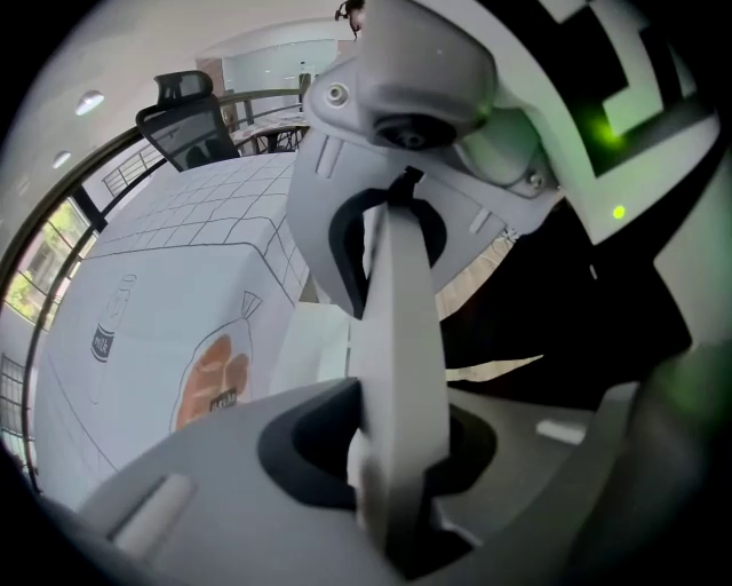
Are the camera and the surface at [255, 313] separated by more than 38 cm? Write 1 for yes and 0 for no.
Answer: 0
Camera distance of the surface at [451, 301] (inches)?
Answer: ~43.0 in
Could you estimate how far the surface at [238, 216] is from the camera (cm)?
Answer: ~21.5 cm
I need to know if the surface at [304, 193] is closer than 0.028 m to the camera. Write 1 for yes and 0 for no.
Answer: 0
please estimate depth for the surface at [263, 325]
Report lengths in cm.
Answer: ~22.4 cm
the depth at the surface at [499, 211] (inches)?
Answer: ~2.4 in
